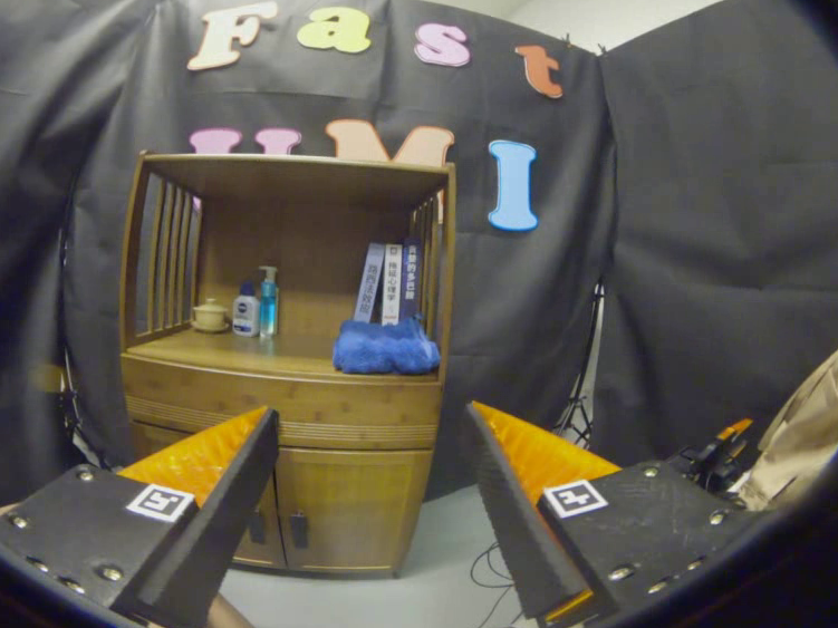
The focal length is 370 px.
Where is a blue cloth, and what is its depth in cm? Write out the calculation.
Pixel: (378, 348)
Edges: (335, 346), (436, 346)
Size in pixels = 436 - 335 = 101 px
Actual size ≈ 16.4 cm
Distance from the camera = focal length × actual size / size in pixels = 370 × 16.4 / 101 = 60.1 cm
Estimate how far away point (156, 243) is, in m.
0.632
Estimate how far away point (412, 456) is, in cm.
55.7
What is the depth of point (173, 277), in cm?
72.7
